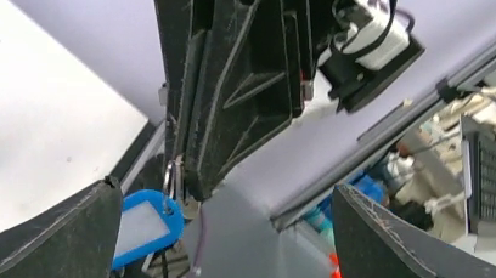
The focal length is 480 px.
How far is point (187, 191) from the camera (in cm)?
16.8
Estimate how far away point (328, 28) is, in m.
0.326
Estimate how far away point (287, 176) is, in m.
0.920
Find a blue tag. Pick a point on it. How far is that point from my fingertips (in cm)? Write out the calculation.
Where the fingertips would meet: pixel (223, 191), depth ~ 14.9 cm
Blue tag: pixel (151, 221), depth ~ 16.2 cm
Forward = object depth - fingertip depth = 16.2 - 14.9 = 1.3 cm
Right of the fingertips ~ -2.5 cm
Down from the fingertips ~ 1.2 cm
Straight-line distance = sqrt(forward**2 + right**2 + down**2) = sqrt(1.3**2 + (-2.5)**2 + 1.2**2) = 3.1 cm
